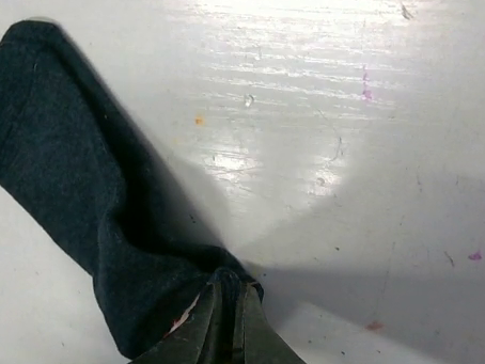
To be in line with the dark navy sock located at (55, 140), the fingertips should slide 0.077 metres left.
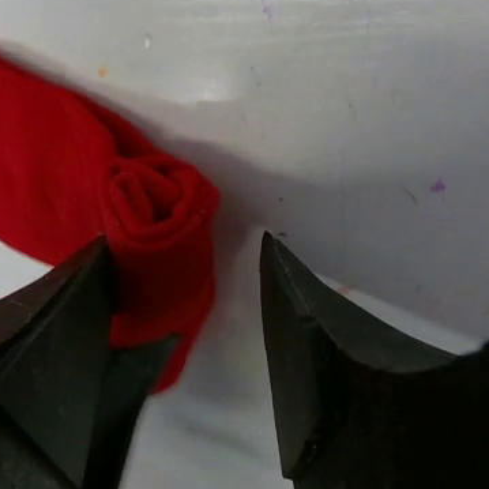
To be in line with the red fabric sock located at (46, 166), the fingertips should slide 0.049 metres left.
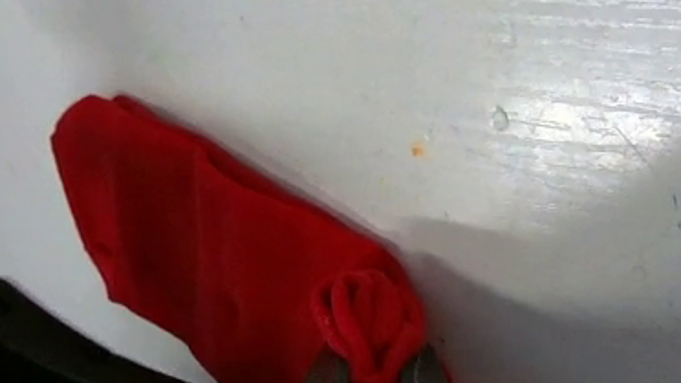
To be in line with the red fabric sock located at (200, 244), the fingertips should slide 0.049 metres left.
